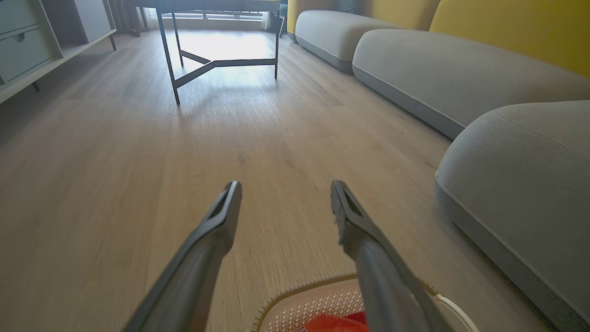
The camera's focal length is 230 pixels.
camera range to the surface at [321, 43] (cm):
197
deeper object, the surface at [59, 86] vs the surface at [105, 226]:
surface at [59, 86]
the surface at [66, 26] camera depth (cm):
127
camera-nearest of the surface at [41, 191] and the surface at [439, 44]:
surface at [41, 191]
camera depth of the surface at [186, 224] (cm):
60
